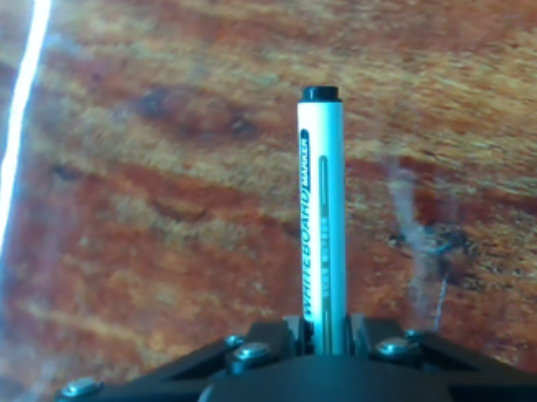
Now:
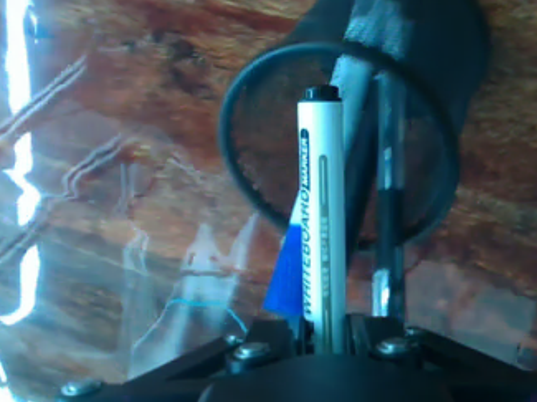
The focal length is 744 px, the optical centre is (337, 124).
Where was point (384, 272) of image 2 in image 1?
out of view
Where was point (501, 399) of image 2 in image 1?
on the gripper
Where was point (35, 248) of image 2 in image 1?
out of view
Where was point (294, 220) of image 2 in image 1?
out of view
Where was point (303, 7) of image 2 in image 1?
out of view
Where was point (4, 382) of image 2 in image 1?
out of view
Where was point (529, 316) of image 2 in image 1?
out of view
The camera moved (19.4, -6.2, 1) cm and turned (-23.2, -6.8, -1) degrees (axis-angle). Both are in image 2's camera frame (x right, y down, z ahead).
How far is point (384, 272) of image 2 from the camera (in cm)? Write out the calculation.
Same point in image 1: out of view, so can't triangulate
Depth by eye ~ 26.4 cm
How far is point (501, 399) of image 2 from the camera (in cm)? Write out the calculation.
Same point in image 1: it moves with the camera, so can't triangulate
Depth by eye ~ 11.9 cm
